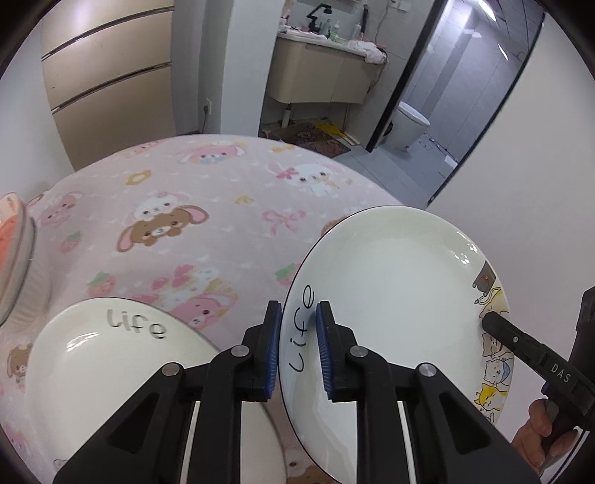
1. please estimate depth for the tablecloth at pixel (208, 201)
The tablecloth at pixel (208, 201) is at a depth of 22.7 cm.
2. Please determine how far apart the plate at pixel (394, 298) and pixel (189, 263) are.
As the crow flies, the plate at pixel (394, 298) to pixel (189, 263) is 17.2 cm.
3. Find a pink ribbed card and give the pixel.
I don't see any pink ribbed card in this image.
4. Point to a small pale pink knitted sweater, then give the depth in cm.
There isn't a small pale pink knitted sweater in this view.
